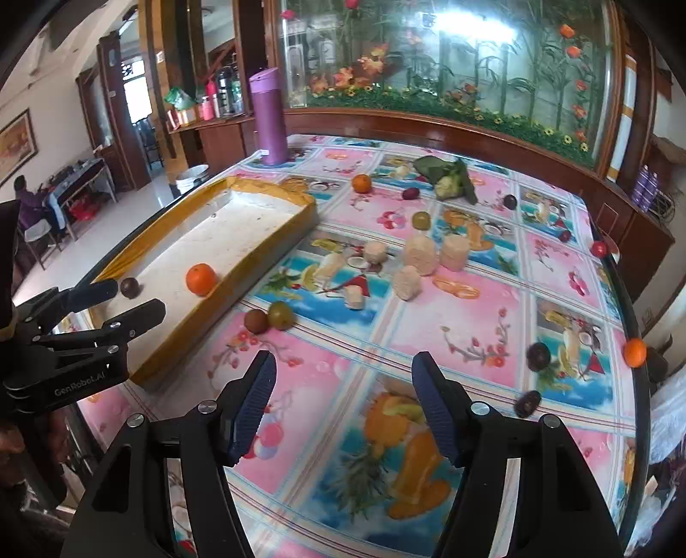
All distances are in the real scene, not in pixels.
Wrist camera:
Measured point to point, the point at (406,210) and the point at (402,195) are four centimetres apart.
Of the point at (496,103) and the point at (147,316), the one nearer the lens is the point at (147,316).
Ranking the point at (347,133) and the point at (406,210) by depth, the farther comes out as the point at (347,133).
